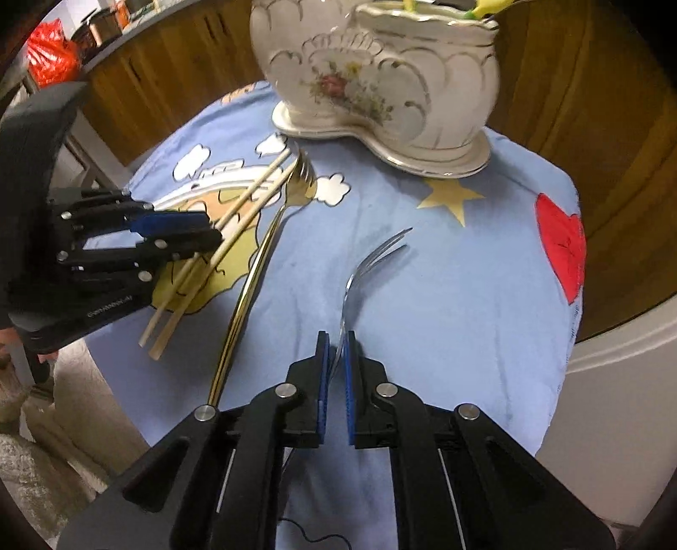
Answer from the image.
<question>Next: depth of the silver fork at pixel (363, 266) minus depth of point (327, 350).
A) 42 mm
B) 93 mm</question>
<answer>A</answer>
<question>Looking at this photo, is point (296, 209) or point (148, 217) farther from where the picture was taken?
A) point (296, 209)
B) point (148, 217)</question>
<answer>A</answer>
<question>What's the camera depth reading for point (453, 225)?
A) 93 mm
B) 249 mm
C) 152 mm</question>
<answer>C</answer>
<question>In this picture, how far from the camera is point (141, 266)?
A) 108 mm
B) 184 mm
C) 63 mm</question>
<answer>A</answer>
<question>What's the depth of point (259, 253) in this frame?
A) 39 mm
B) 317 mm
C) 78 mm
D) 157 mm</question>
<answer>D</answer>
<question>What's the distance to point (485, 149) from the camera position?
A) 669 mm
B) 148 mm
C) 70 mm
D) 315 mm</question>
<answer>B</answer>
